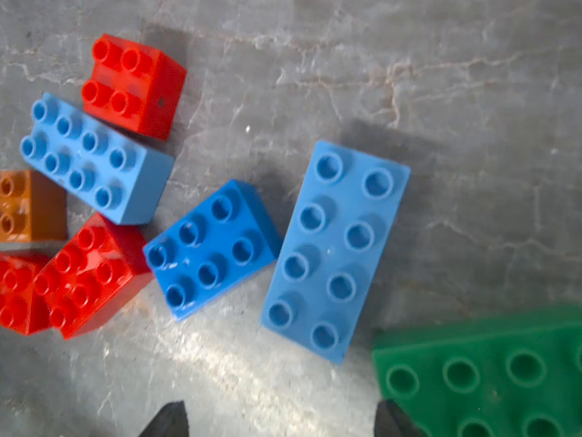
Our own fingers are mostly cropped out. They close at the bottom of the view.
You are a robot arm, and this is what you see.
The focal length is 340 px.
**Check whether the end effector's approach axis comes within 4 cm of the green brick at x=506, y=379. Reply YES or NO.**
NO

